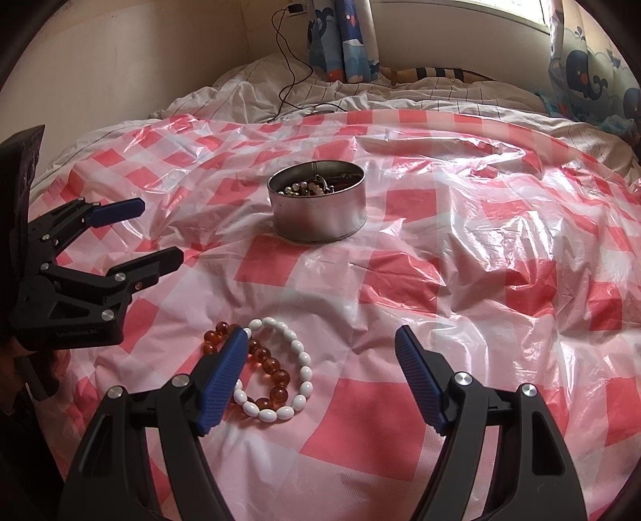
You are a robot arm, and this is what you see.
Q1. In three-dimensional space, how far apart are the surface at (438, 211) and the surface at (496, 255)? (in cm) Number only.
A1. 7.7

Q2. Say the depth of the surface at (235, 114). (in cm) Number only.
A2. 60.1

Q3. What distance separates the surface at (415, 427) from the camera? (in cm) Number only.
A3. 9.7

Q4. From where this photo was taken, how far away is the surface at (438, 211)? (in cm) Number only.
A4. 21.7

Q5. From this vantage point, how far off is the surface at (195, 125)? (in cm) Number only.
A5. 48.5

Q6. depth from camera for the surface at (445, 144)
(in cm) Number only.
A6. 32.1

Q7. How far back from the lens is the surface at (278, 211)? (in cm) Number only.
A7. 23.0

Q8. In this picture, how far from the camera is the surface at (496, 255)? (in cm) Number only.
A8. 16.0

